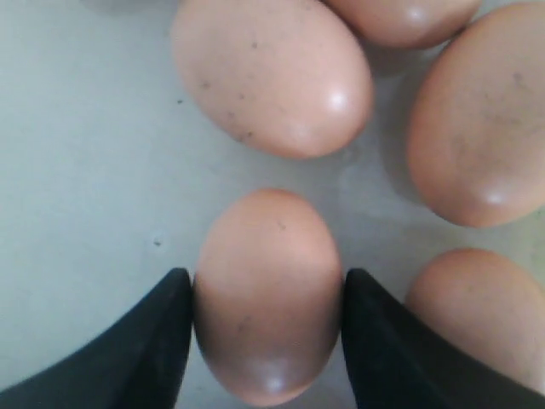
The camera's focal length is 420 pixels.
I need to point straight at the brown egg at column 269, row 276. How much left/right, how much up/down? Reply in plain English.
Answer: The end effector points straight at the brown egg at column 269, row 276 after shifting 0.0 centimeters right and 1.7 centimeters up.
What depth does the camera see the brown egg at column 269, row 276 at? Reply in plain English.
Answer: In camera coordinates, the brown egg at column 269, row 276 has a depth of 9.9 centimeters.
